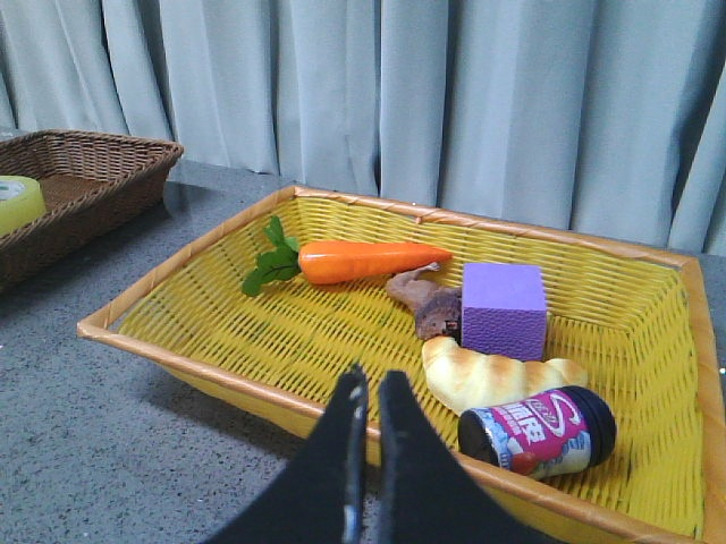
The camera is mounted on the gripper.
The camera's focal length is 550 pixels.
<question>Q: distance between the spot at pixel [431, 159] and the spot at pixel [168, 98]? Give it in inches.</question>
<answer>16.5in</answer>
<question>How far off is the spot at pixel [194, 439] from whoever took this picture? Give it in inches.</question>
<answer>14.8in</answer>
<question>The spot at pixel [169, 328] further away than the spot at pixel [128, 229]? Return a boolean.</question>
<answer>false</answer>
